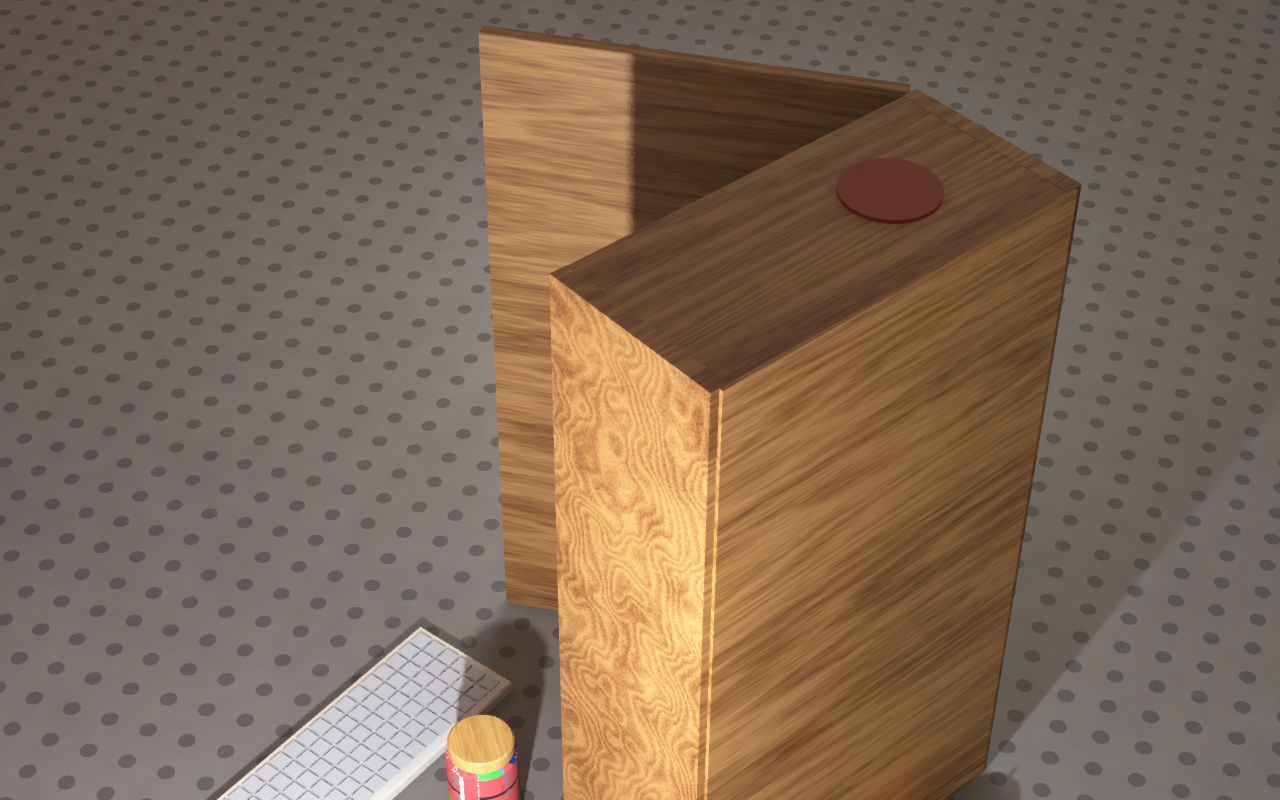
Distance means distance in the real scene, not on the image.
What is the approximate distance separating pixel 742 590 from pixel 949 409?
0.23 m

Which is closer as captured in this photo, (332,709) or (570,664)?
(570,664)

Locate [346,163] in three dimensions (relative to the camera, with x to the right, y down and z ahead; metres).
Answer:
(-0.403, -0.325, 3.046)

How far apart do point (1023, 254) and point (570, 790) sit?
2.220 ft

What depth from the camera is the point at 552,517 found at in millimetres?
2311

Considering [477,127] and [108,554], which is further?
[477,127]

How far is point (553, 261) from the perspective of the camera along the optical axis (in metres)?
2.09

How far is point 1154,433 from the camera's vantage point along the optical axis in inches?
103.56

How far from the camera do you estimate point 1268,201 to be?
2.99 metres

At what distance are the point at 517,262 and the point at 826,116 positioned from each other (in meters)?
0.35

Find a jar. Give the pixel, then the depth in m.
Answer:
(482,760), 2.100 m

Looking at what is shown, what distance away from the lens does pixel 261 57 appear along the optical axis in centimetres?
325.1

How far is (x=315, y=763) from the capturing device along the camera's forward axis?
2221 mm

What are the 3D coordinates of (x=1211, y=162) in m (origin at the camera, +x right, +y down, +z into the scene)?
(0.787, -0.327, 3.058)

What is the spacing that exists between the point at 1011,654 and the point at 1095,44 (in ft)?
4.12

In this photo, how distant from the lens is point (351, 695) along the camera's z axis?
2.29 metres

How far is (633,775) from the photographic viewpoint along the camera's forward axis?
6.389 feet
